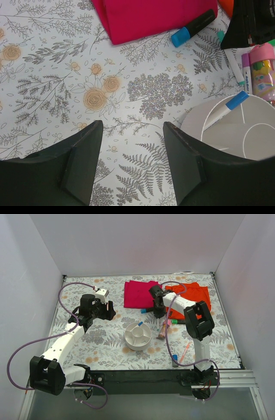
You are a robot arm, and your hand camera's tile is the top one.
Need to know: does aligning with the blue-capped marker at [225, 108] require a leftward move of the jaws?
no
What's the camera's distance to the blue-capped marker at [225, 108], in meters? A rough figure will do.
Around 0.24 meters.
